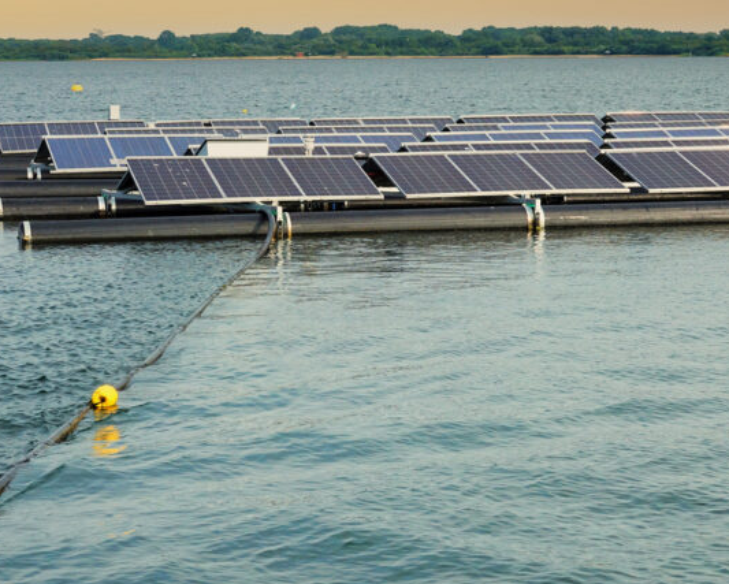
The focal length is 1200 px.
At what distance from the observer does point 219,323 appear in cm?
3011

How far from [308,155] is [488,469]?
101 ft

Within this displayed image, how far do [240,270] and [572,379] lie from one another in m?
15.1

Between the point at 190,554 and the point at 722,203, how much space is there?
34622 mm

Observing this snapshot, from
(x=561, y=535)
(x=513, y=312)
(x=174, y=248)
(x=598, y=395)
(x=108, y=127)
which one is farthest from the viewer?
(x=108, y=127)

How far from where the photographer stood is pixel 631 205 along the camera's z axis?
45604 mm

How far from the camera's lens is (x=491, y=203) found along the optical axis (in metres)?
46.9

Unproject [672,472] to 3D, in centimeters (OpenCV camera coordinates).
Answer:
(495, 290, 1928)

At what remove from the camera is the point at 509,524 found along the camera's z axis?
17.3 m

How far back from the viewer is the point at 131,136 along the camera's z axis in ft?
198

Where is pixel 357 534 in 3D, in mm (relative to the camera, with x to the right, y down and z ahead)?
(-93, 3409, 17112)

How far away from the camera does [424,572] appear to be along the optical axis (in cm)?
1585

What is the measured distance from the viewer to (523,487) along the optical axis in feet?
61.4

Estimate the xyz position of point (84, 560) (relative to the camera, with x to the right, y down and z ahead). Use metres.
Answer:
(-3.76, 3.60, 16.45)

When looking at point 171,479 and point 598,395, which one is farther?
point 598,395

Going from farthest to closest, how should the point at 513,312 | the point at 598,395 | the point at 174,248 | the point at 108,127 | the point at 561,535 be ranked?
the point at 108,127 → the point at 174,248 → the point at 513,312 → the point at 598,395 → the point at 561,535

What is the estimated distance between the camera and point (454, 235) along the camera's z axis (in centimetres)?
4365

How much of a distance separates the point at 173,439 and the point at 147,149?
39126mm

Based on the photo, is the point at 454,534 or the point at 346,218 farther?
the point at 346,218

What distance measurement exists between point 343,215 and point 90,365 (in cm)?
1855

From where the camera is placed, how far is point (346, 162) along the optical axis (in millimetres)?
47844

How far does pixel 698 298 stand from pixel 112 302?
1590 centimetres

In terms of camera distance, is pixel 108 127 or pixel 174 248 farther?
pixel 108 127
